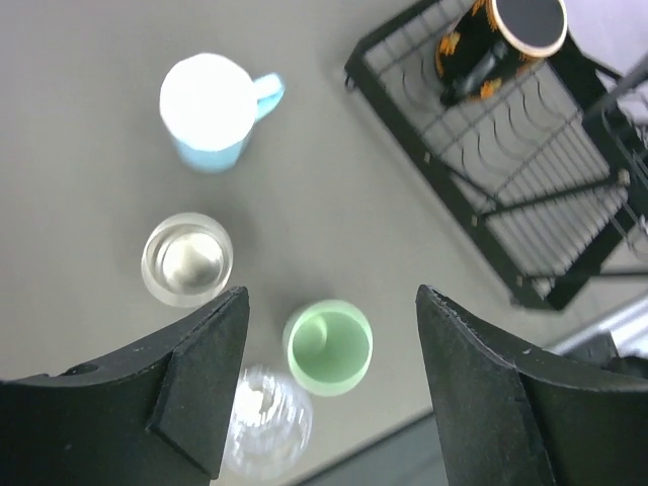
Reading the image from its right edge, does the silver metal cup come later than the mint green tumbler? yes
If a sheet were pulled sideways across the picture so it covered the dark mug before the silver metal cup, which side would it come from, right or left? right
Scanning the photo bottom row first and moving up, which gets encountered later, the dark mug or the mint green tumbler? the dark mug
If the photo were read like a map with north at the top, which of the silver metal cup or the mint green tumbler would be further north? the silver metal cup
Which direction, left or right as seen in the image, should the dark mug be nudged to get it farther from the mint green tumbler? right
